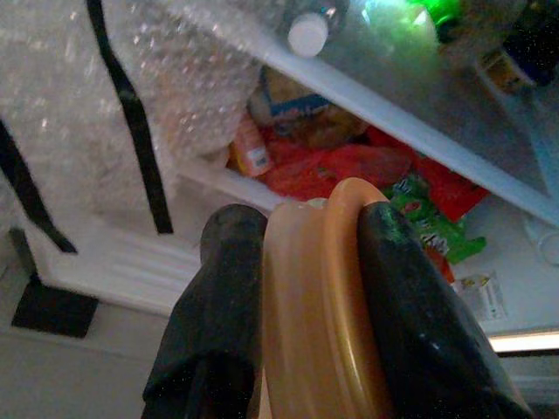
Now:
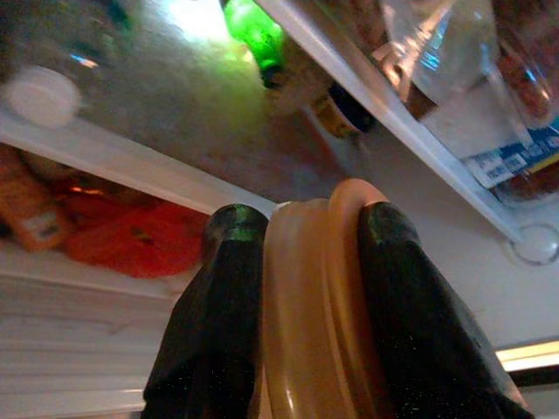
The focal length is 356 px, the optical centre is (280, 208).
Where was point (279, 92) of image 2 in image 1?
[453, 46]
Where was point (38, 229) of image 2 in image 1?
[255, 158]
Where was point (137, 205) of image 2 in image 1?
[323, 147]
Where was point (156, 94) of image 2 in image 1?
[355, 46]
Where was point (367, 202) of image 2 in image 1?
on the gripper
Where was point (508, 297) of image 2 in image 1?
out of view
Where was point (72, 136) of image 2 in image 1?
[310, 68]
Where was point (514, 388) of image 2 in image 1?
on the gripper
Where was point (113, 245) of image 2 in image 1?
[302, 180]
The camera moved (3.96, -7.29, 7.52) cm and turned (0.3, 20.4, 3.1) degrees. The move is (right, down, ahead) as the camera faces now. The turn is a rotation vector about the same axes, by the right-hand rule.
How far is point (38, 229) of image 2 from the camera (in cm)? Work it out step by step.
In image 1: (255, 158)
Lens distortion: small
Without the rotation = (255, 158) rotated by (-0.3, -20.4, -3.1) degrees = (115, 160)
Shift in x = 115 − 38 = 77 px
Pixels from centre = 115 − 280 = -165 px
Depth = (focal length × move right − pixels from centre × move ahead) ÷ shift = (356 × 3.96 − (-165) × 7.52) ÷ 77 = (1409.76 − (-1240.8)) ÷ 77 = 2650.56 ÷ 77 = 34.4 cm
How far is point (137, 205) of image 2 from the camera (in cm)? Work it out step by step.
In image 1: (323, 147)
Lens distortion: small
Without the rotation = (323, 147) rotated by (-0.3, -20.4, -3.1) degrees = (191, 149)
Shift in y = 149 − 205 = -56 px
Pixels from centre = 149 − 208 = -59 px
Depth = (focal length × move down − pixels from centre × move ahead) ÷ shift = (356 × (-7.29) − (-59) × 7.52) ÷ (-56) = (-2595.24 − (-443.68)) ÷ (-56) = -2151.56 ÷ (-56) = 38.4 cm
